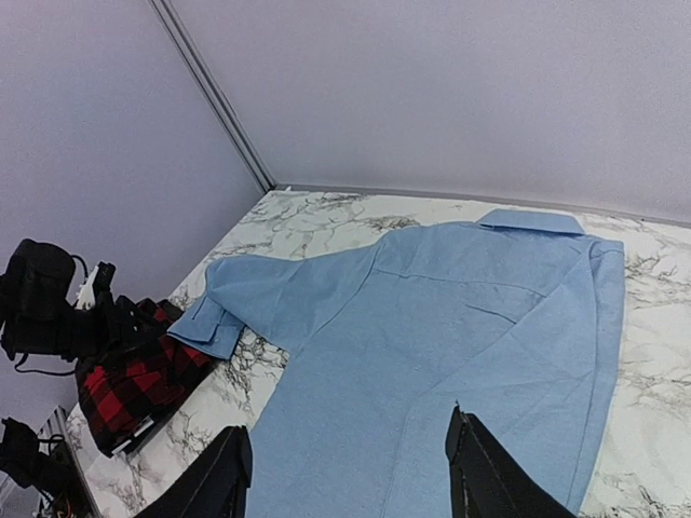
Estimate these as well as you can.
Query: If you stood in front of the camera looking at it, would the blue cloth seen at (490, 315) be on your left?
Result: yes
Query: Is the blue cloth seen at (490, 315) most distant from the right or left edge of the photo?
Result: left
